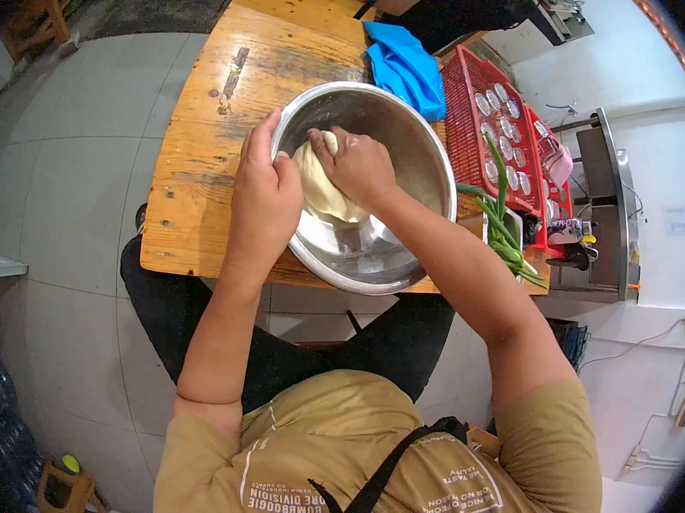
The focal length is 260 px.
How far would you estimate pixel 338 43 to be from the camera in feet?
1.31

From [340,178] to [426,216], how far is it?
4.68 inches

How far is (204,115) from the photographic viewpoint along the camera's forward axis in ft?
0.98

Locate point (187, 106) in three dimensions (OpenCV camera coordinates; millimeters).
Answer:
(-224, -219, 287)

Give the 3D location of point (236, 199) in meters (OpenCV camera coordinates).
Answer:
(-0.091, -0.050, 0.212)

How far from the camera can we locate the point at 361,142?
0.32 metres

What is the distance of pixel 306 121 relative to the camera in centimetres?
32.6

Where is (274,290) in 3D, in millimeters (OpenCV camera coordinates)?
(-244, 124, 924)

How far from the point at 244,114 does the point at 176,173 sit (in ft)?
0.42

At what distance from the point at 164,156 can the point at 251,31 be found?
11.42 inches

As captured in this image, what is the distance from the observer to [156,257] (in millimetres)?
274

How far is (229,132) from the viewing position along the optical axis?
0.32 m

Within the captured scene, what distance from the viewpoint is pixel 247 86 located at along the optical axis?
326 millimetres

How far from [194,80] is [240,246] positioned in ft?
1.01

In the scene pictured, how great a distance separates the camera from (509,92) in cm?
51.1

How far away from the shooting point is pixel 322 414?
300 mm
